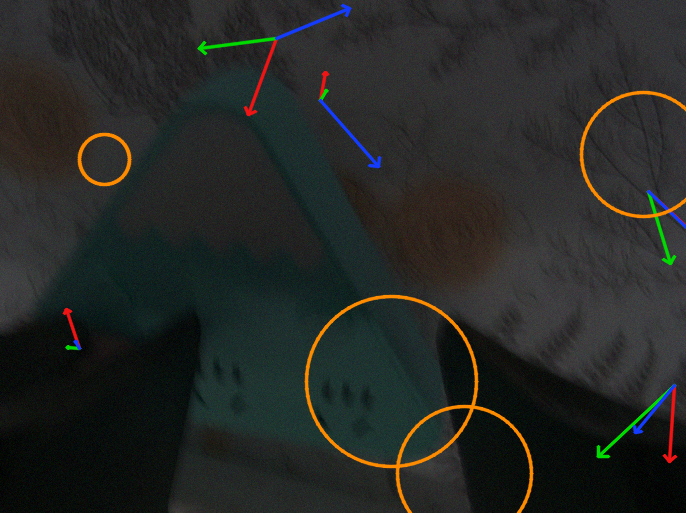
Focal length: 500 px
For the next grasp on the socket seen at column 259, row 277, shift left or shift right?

Left for the socket seen at column 259, row 277.

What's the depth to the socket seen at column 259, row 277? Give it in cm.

That's 13.3 centimeters.

